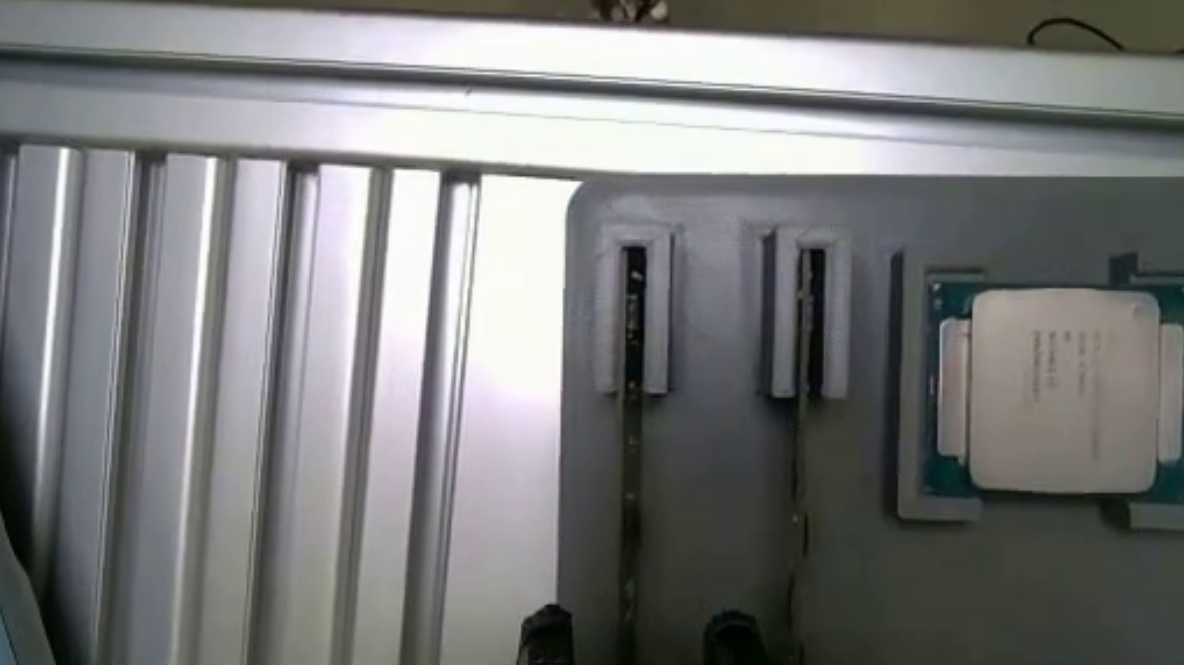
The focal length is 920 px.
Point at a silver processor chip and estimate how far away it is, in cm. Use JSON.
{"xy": [1066, 387], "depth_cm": 18.6}
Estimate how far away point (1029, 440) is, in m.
0.187
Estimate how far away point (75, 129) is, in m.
0.230
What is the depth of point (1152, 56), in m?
0.205
